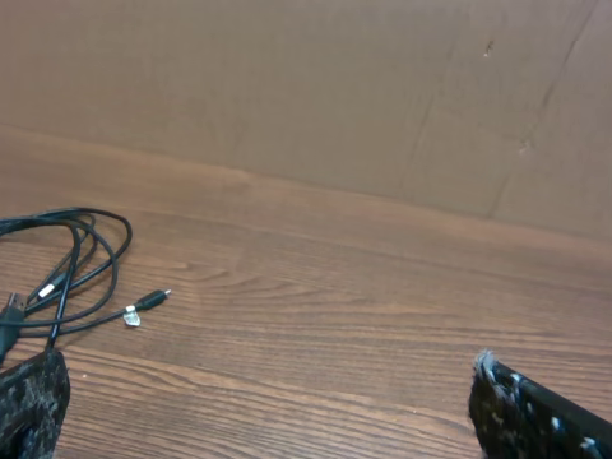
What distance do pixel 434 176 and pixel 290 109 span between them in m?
0.232

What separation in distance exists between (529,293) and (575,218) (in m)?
0.250

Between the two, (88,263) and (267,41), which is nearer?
(88,263)

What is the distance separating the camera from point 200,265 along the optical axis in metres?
0.396

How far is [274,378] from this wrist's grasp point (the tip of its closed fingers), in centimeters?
22.0

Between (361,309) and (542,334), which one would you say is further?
(542,334)

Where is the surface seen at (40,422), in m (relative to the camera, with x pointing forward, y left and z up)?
(0.080, 0.054, -0.040)

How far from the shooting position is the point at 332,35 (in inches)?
20.69

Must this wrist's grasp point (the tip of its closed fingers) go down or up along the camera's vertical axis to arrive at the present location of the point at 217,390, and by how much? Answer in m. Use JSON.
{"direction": "down", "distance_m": 0.077}

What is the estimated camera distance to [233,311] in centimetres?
35.1

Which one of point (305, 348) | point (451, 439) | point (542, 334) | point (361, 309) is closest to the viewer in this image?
point (451, 439)

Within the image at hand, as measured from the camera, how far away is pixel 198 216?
0.473m

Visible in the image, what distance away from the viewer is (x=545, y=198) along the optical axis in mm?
635

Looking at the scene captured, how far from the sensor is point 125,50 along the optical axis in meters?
0.532

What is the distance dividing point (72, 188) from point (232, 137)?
22.4 centimetres

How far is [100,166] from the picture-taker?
53.1 centimetres

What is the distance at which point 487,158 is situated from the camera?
0.605 m

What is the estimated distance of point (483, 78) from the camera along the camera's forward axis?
0.554m

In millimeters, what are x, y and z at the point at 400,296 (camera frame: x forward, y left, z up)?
(422, -94, -67)

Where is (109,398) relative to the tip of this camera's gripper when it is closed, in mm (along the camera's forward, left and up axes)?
(161, 118, -75)

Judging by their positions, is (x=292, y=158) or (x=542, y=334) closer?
(x=542, y=334)

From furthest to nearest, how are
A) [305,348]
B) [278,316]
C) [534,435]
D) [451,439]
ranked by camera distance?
[278,316]
[305,348]
[451,439]
[534,435]

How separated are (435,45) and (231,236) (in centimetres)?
35.3

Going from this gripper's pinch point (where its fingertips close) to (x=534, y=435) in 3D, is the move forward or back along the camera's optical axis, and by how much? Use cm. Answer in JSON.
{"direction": "back", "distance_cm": 1.9}

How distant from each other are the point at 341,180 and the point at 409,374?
13.52 inches

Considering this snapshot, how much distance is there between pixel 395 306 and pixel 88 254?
0.294 meters

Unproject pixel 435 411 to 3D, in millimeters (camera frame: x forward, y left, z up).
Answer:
(309, -94, -133)
